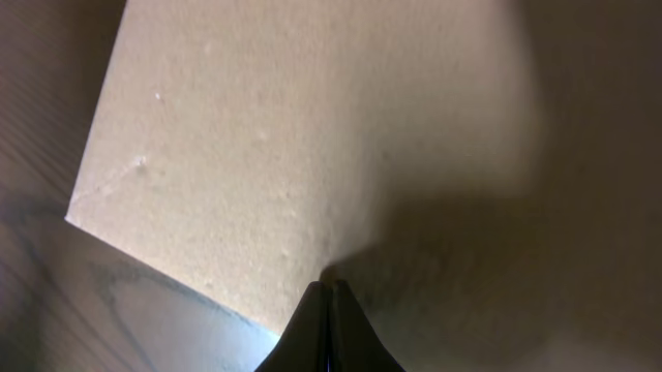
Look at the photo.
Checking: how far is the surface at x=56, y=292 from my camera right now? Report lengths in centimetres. 24.6 centimetres.
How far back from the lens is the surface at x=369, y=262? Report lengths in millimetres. 91 millimetres.
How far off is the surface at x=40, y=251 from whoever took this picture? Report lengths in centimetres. 24.6 centimetres.
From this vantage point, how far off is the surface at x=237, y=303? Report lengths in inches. 3.9 inches.
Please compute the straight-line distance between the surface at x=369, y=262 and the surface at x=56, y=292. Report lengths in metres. 0.270 metres.
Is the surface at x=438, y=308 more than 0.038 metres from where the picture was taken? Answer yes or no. Yes.
